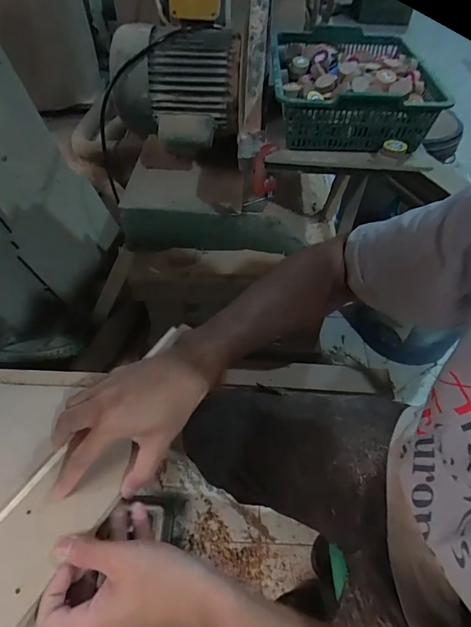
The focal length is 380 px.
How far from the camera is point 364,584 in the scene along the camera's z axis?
1.359 ft

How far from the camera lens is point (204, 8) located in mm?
701

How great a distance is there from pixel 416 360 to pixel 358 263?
0.755 meters

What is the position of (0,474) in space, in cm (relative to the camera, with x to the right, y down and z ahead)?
(-21.8, 15.0, 35.4)

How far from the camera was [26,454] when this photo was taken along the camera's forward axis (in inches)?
14.42

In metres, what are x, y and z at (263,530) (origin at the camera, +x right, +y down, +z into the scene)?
(0.058, 0.453, 0.793)

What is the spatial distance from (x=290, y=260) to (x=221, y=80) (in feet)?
1.377

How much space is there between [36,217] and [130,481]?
0.932m

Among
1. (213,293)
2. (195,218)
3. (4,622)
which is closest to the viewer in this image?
(4,622)

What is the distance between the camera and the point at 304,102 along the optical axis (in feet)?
1.640

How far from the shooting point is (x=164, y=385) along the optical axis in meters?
0.320

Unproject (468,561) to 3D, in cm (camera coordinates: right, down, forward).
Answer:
(17.3, 18.5, 28.4)

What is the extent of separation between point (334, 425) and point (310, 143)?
15.82 inches

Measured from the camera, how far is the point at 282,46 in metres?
0.647

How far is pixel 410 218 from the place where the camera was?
357 millimetres

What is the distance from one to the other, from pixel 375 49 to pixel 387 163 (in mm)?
269

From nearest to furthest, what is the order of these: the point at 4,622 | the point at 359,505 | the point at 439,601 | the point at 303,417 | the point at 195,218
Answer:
1. the point at 4,622
2. the point at 439,601
3. the point at 359,505
4. the point at 303,417
5. the point at 195,218

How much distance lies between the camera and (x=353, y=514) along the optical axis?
1.453 feet

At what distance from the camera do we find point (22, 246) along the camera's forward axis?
0.994 m

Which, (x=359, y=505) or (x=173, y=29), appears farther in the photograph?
(x=173, y=29)

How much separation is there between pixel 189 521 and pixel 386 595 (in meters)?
0.504

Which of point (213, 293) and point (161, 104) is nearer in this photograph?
point (161, 104)

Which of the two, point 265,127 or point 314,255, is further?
point 265,127
